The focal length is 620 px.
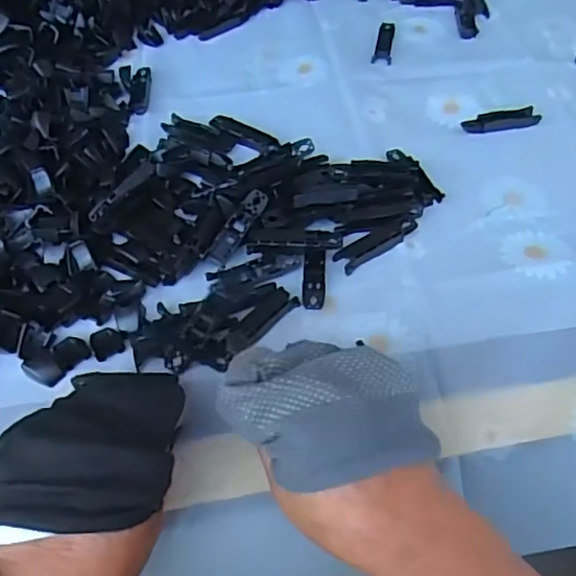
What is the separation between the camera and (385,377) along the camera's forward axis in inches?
12.47

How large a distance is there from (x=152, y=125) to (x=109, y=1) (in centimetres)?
16.4

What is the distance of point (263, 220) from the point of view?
1.425ft

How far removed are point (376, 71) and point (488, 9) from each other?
0.513ft

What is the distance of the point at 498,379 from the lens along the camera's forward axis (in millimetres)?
372

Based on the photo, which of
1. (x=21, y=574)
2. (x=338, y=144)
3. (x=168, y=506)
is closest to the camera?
(x=21, y=574)

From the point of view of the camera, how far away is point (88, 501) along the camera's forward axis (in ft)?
0.878

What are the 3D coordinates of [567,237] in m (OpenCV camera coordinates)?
(0.198, -0.036, 0.438)

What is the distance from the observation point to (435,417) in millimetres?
362

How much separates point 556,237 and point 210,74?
33.1 cm

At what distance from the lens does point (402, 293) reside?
411 mm

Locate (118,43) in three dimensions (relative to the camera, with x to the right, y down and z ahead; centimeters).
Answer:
(-16.1, -23.2, 58.3)

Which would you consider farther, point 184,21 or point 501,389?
point 184,21

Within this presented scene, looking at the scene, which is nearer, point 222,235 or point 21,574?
point 21,574

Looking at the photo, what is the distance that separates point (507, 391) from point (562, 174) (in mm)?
207

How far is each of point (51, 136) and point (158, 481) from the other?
12.18 inches

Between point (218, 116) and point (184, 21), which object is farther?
point (184, 21)

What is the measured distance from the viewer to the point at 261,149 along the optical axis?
495mm

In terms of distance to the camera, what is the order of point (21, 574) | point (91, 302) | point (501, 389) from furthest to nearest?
point (91, 302)
point (501, 389)
point (21, 574)

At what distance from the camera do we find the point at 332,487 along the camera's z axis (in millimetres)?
281

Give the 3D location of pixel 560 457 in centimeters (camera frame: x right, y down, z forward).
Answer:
(15.4, 9.6, 34.8)

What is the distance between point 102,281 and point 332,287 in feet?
0.517

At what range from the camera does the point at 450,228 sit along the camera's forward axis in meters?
0.447
